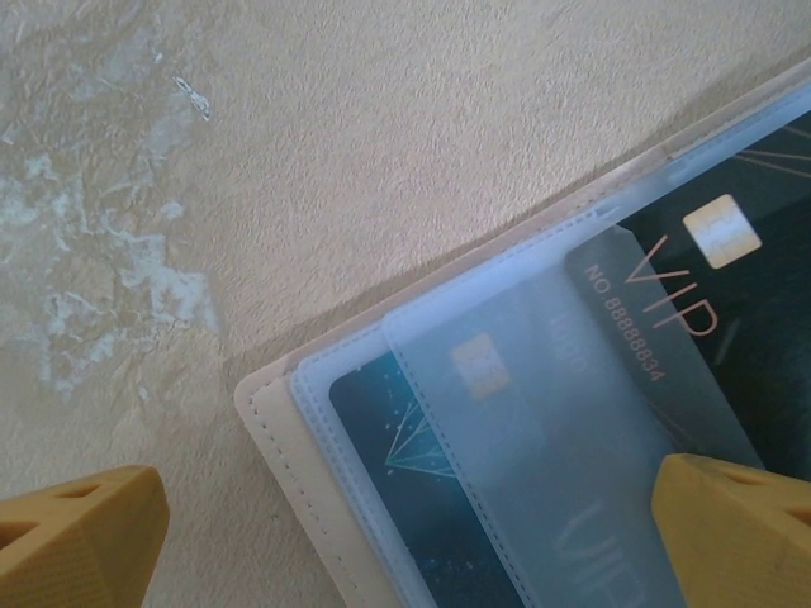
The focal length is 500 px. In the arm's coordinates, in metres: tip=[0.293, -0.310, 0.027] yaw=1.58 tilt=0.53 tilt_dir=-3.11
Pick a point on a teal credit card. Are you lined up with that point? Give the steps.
Teal credit card: pixel (425, 475)
Going straight down, the gripper lands at: (404, 480)
Gap right in the picture ≈ 0.004 m
Gap up in the picture ≈ 0.001 m
Picture right, in the arm's axes = (cos(yaw), sin(yaw)) = (cos(1.58), sin(1.58)) = (-0.009, 1.000)
Picture up, in the arm's axes = (-sin(yaw), cos(yaw)) = (-1.000, -0.009)
Move = gap right × picture right + gap up × picture up = 0.004 × (-0.009, 1.000) + 0.001 × (-1.000, -0.009) = (-0.001, 0.004) m
New position = tip + move = (0.293, -0.310) + (-0.001, 0.004) = (0.292, -0.306) m
Distance to move = √((-0.001)² + 0.004²) = 0.004 m
Lined up (within 0.02 m)? 0.004 < 0.02, so yes
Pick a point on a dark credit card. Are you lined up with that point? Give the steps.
Dark credit card: pixel (716, 298)
Going straight down, the gripper lands at: (404, 480)
Gap right in the picture ≈ 0.056 m
Gap up in the picture ≈ 0.034 m
Picture right, in the arm's axes = (cos(yaw), sin(yaw)) = (cos(1.58), sin(1.58)) = (-0.009, 1.000)
Picture up, in the arm's axes = (-sin(yaw), cos(yaw)) = (-1.000, -0.009)
Move = gap right × picture right + gap up × picture up = 0.056 × (-0.009, 1.000) + 0.034 × (-1.000, -0.009) = (-0.035, 0.056) m
New position = tip + move = (0.293, -0.310) + (-0.035, 0.056) = (0.258, -0.254) m
Distance to move = √((-0.035)² + 0.056²) = 0.066 m
Lined up (within 0.02 m)? 0.066 ≥ 0.02, so no
